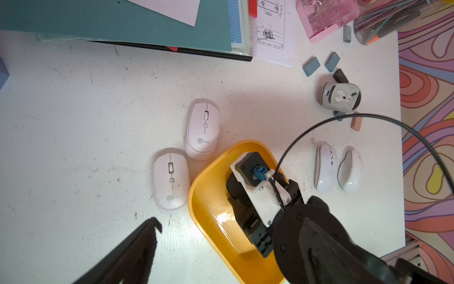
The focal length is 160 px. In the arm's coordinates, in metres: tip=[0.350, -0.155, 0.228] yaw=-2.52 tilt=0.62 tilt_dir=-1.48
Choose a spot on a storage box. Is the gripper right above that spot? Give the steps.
Storage box: at (203, 201)
Going straight down, the gripper lands at: (193, 180)
Offset right in the picture ≈ 0.029 m
Offset up in the picture ≈ -0.050 m
Picture right, in the arm's axes = (cos(yaw), sin(yaw)) = (cos(-2.52), sin(-2.52)) = (-0.813, -0.582)
Picture up, in the arm's axes = (-sin(yaw), cos(yaw)) = (0.582, -0.813)
Move = offset right × picture right + offset up × picture up = 0.029 × (-0.813, -0.582) + (-0.050) × (0.582, -0.813) = (-0.053, 0.024) m
Goal = tip + move = (0.350, -0.155) + (-0.053, 0.024) = (0.297, -0.131) m
Distance to move = √((-0.053)² + 0.024²) = 0.058 m
Lined up (within 0.02 m)? 0.058 ≥ 0.02, so no
